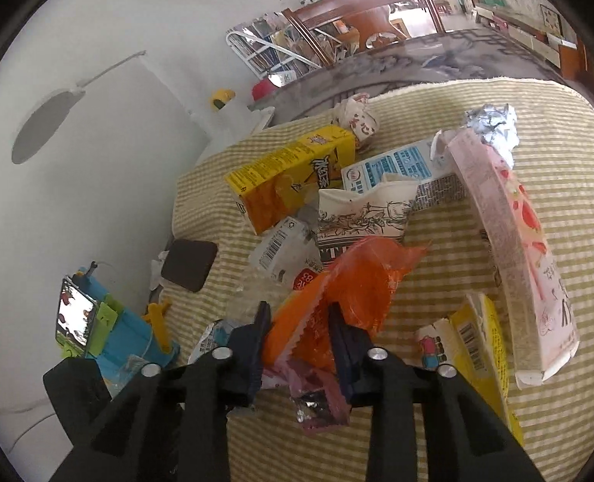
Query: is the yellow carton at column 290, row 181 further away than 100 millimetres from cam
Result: Yes.
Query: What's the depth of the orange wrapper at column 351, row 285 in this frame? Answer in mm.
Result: 116
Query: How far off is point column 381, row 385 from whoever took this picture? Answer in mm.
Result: 62
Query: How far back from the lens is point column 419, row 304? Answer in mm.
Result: 159
